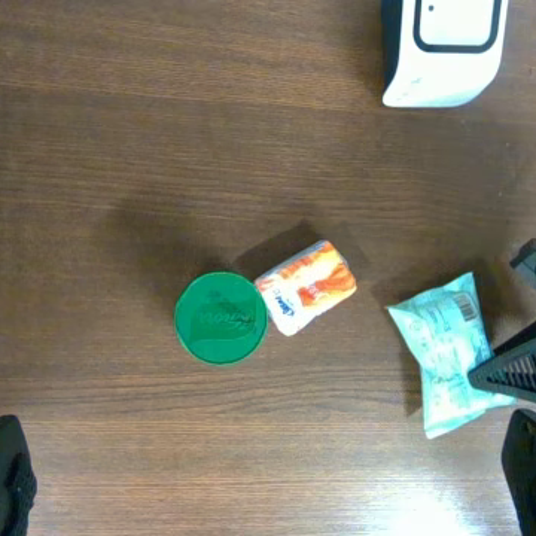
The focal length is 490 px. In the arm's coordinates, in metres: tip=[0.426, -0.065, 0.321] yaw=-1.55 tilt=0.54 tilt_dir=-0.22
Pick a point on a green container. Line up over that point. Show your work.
Green container: at (219, 307)
Spot straight below the gripper: (219, 339)
Error right in the image ≈ 0.000 m
Error up in the image ≈ 0.023 m
Image right, in the arm's axes = (cos(yaw), sin(yaw)) = (cos(-1.55), sin(-1.55)) = (0.021, -1.000)
Image up, in the arm's axes = (-sin(yaw), cos(yaw)) = (1.000, 0.021)
Move = error right · image right + error up · image up = 0.000 · (0.021, -1.000) + 0.023 · (1.000, 0.021) = (0.023, 0.000) m
New position = tip + move = (0.426, -0.065) + (0.023, 0.000) = (0.449, -0.065) m
Length of the move = √(0.023² + 0.000²) = 0.023 m
Lined up to begin with (within 0.02 m)? 0.023 ≥ 0.02, so no
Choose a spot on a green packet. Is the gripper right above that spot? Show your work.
Green packet: at (438, 319)
Spot straight below the gripper: (219, 339)
Error right in the image ≈ 0.189 m
Error up in the image ≈ 0.012 m
Image right, in the arm's axes = (cos(yaw), sin(yaw)) = (cos(-1.55), sin(-1.55)) = (0.021, -1.000)
Image up, in the arm's axes = (-sin(yaw), cos(yaw)) = (1.000, 0.021)
Move = error right · image right + error up · image up = 0.189 · (0.021, -1.000) + 0.012 · (1.000, 0.021) = (0.016, -0.189) m
New position = tip + move = (0.426, -0.065) + (0.016, -0.189) = (0.442, -0.254) m
Length of the move = √(0.016² + (-0.189)²) = 0.190 m
Lined up (within 0.02 m)? 0.190 ≥ 0.02, so no
